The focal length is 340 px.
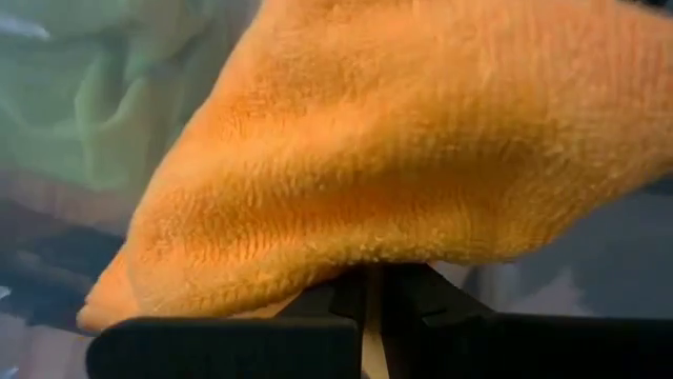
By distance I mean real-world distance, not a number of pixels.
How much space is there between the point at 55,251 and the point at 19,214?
35mm

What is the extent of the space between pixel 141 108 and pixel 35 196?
0.13 metres

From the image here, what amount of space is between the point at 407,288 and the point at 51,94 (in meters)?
0.23

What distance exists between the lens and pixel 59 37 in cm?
17.9

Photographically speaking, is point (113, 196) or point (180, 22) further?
point (113, 196)

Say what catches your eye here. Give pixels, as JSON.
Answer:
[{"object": "orange cloth", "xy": [421, 147]}]

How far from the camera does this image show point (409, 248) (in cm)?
7.9

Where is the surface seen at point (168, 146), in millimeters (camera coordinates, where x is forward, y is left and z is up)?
(207, 104, 28)

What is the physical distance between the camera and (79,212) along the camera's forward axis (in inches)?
9.84

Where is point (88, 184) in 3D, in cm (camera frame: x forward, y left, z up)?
(22.7, 16.8, 0.5)

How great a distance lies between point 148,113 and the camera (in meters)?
0.20

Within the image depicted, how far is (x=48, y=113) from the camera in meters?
0.19

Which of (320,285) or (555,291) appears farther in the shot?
(555,291)

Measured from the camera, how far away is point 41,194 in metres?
0.24

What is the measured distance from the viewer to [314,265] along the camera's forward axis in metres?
0.08

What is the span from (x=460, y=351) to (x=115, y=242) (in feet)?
0.93

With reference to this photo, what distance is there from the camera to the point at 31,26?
17.4 cm

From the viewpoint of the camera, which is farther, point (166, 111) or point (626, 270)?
point (626, 270)
